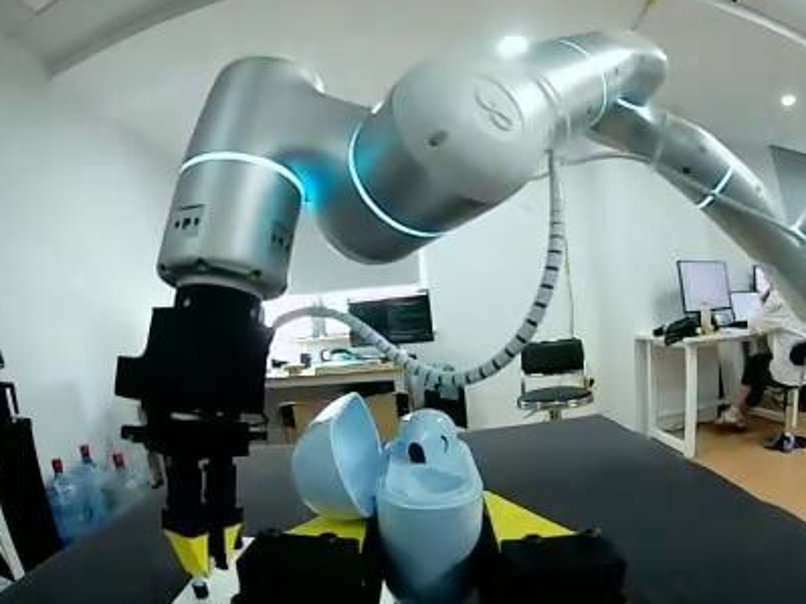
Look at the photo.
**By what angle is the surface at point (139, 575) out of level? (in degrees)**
0

